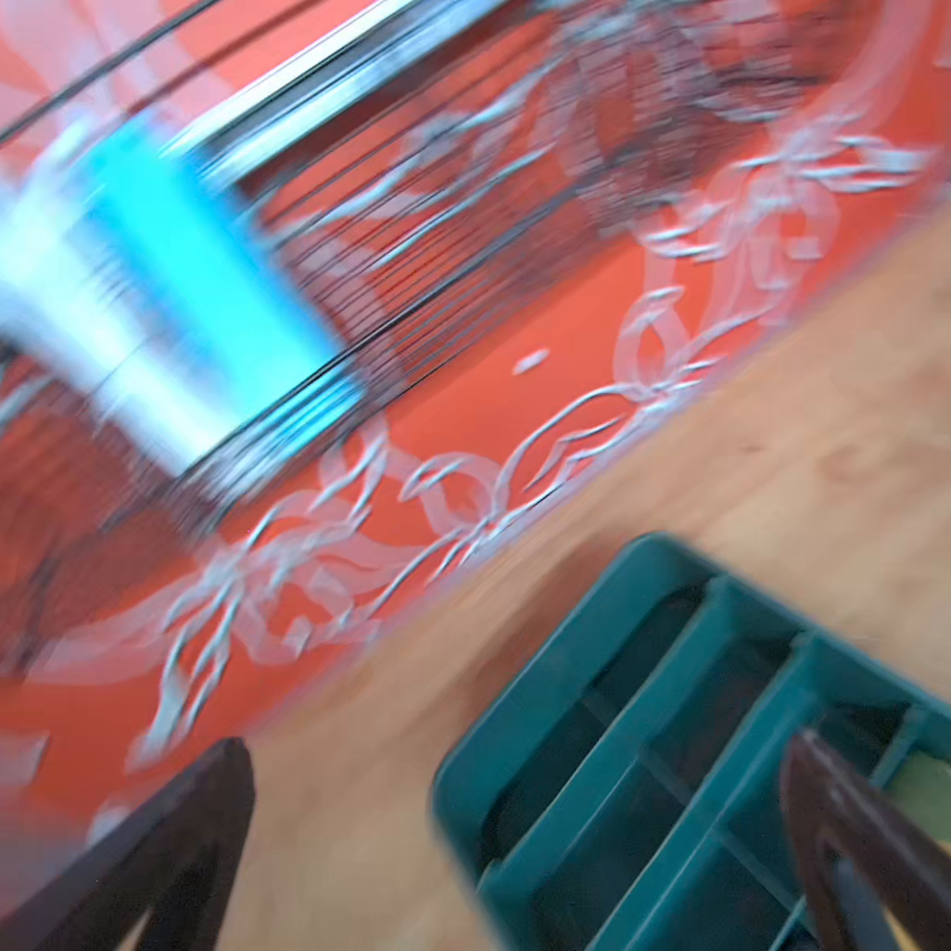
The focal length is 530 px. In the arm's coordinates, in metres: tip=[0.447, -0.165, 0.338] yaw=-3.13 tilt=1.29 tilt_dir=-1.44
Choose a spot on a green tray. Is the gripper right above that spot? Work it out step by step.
Green tray: at (603, 794)
Where the gripper would land: below the picture
Offset right in the picture ≈ -0.058 m
Offset up in the picture ≈ 0.079 m
Picture right, in the arm's axes = (cos(yaw), sin(yaw)) = (cos(-3.13), sin(-3.13)) = (-1.000, -0.012)
Picture up, in the arm's axes = (-sin(yaw), cos(yaw)) = (0.012, -1.000)
Move = offset right * picture right + offset up * picture up = -0.058 * (-1.000, -0.012) + 0.079 * (0.012, -1.000) = (0.059, -0.078) m
New position = tip + move = (0.447, -0.165) + (0.059, -0.078) = (0.506, -0.243) m
Length of the move = sqrt(0.059^2 + (-0.078)^2) = 0.098 m
Lined up (within 0.02 m)? 0.098 >= 0.02, so no
